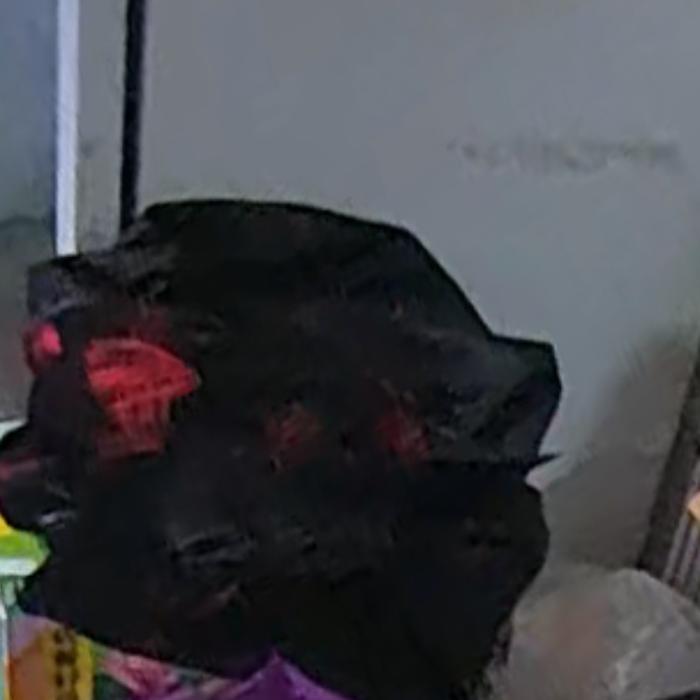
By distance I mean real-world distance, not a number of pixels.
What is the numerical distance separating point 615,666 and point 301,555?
0.891 ft

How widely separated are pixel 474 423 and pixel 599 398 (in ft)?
1.128

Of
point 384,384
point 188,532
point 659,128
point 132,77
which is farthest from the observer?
point 659,128

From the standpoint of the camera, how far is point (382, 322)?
3.531 feet

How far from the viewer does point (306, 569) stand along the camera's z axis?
969 millimetres

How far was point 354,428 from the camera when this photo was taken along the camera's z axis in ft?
3.417

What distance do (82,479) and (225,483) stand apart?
9.1 cm

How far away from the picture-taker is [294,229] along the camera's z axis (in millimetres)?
1097

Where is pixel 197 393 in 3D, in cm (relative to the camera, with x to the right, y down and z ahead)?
(-9.7, 2.8, 100.3)

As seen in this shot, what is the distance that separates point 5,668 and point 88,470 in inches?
5.31

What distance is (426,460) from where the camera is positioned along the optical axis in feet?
3.477

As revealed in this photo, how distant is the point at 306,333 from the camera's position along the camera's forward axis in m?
1.055

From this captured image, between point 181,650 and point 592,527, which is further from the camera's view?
point 592,527

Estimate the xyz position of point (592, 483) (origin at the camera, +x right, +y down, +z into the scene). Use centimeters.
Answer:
(21.6, 12.0, 142.2)

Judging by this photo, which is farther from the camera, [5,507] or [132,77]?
[132,77]

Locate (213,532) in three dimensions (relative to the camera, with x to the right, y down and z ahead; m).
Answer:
(-0.083, 0.111, 0.959)

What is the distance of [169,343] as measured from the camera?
0.991 m

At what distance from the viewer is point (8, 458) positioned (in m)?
1.021

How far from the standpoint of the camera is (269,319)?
1.051 metres

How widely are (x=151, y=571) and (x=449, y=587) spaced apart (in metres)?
0.209

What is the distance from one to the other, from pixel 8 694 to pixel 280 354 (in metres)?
0.280

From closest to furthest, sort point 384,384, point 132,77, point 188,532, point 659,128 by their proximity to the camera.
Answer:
1. point 188,532
2. point 384,384
3. point 132,77
4. point 659,128

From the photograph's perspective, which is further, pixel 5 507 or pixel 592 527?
pixel 592 527
